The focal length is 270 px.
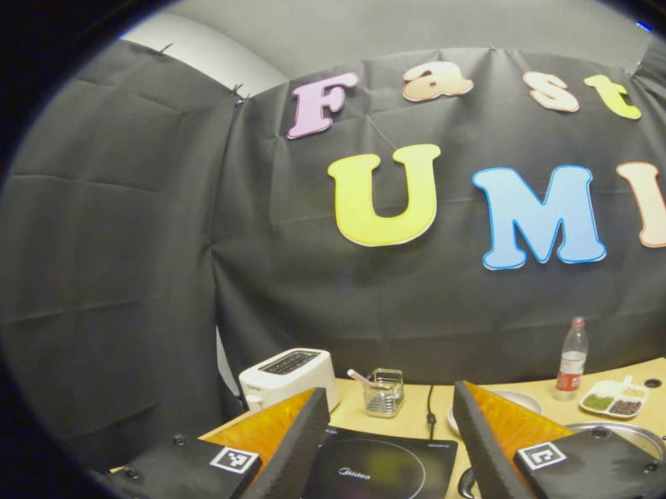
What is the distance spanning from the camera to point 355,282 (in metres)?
0.774

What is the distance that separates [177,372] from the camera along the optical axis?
2.375 ft

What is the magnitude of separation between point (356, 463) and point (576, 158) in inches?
40.31

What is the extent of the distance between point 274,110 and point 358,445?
4.296 feet

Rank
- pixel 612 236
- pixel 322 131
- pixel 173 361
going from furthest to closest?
pixel 322 131, pixel 173 361, pixel 612 236

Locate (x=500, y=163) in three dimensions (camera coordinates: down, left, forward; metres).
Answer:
(-0.297, -0.462, 0.627)

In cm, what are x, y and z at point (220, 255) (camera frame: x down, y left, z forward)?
(1.7, 44.8, 99.6)

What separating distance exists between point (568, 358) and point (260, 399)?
2.229ft

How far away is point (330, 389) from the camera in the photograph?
601mm

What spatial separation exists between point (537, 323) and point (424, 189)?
533 mm

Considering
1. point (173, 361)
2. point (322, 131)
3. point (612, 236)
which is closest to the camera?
point (612, 236)

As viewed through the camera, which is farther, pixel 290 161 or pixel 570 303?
pixel 290 161

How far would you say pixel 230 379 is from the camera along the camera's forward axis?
94.0 centimetres

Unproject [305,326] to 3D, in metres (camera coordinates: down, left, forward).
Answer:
(0.276, 0.096, 0.833)

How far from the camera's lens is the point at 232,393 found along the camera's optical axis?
855 millimetres

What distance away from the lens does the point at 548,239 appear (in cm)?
54.3

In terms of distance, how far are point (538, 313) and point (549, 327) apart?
6.0 cm

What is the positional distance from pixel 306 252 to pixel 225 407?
737 millimetres

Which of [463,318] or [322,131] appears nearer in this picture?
[463,318]

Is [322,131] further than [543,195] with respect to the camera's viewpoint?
Yes

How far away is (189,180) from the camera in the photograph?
0.948 m

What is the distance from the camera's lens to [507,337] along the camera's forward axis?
57.0 cm

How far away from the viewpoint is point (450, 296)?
65.5 cm
